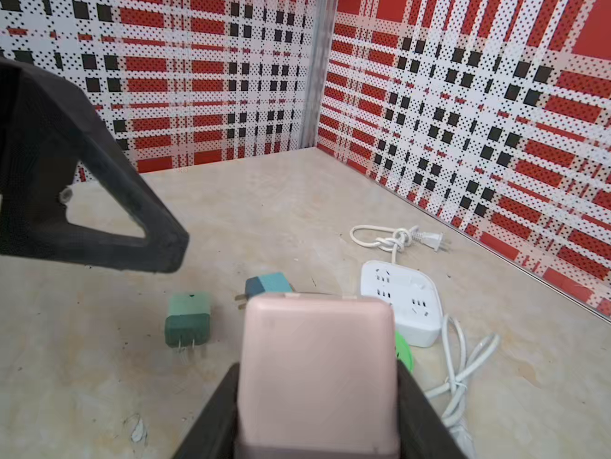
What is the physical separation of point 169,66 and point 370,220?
1.513ft

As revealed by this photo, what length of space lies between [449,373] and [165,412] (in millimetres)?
265

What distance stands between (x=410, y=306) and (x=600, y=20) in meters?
0.452

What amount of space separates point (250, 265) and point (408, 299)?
8.10 inches

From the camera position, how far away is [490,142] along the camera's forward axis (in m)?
0.550

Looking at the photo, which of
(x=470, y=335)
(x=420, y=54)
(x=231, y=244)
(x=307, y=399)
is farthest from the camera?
(x=420, y=54)

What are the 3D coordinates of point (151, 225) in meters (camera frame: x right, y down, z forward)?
(-0.055, -0.002, 0.112)

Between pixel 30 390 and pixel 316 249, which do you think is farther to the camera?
pixel 316 249

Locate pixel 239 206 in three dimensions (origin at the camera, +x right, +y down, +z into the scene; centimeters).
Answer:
(-11.3, -3.8, 53.2)

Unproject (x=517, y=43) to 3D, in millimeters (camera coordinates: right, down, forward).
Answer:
(341, -280, 473)

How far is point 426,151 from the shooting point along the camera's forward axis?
2.115ft

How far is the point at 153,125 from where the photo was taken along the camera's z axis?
60.2 centimetres

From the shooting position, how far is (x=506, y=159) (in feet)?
1.765

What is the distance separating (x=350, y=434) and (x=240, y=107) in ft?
2.357

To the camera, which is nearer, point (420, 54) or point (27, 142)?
point (27, 142)

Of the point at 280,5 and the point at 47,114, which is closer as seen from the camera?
the point at 47,114

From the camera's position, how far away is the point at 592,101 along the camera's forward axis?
1.415 feet

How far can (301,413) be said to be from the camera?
7.8 centimetres

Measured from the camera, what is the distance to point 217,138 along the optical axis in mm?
707

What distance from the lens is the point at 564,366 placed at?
1.216 ft

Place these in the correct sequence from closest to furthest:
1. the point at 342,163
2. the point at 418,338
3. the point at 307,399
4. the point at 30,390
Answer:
the point at 307,399 < the point at 30,390 < the point at 418,338 < the point at 342,163

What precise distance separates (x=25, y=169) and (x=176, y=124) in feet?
1.867

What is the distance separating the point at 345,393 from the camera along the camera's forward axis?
7.8 cm
